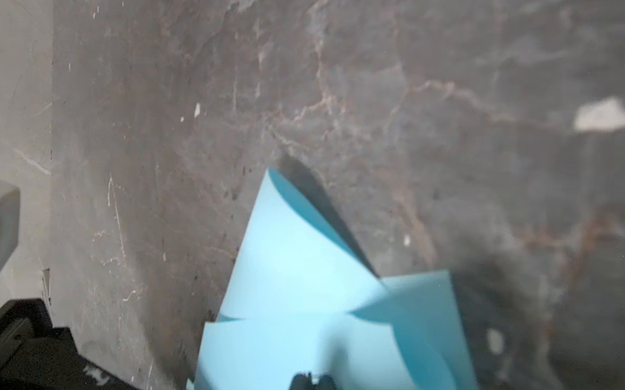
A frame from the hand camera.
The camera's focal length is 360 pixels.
What's the range from the camera to the spot at column 520, row 1 in metres?
Answer: 0.059m
What depth does the camera see the spot at column 171, row 178 at in metres?
Answer: 0.177m
Compute the depth of the spot at column 360, row 77 in camera coordinates. I need it in metres.
Answer: 0.086m
which one closer to camera, the spot at column 275, row 305 or the spot at column 196, row 96?
Answer: the spot at column 275, row 305
How far is the spot at column 369, row 206 from me, looking through this camera in metres?
Answer: 0.085m
What distance is the spot at column 485, row 141 from the camera at in metres?
Answer: 0.065m
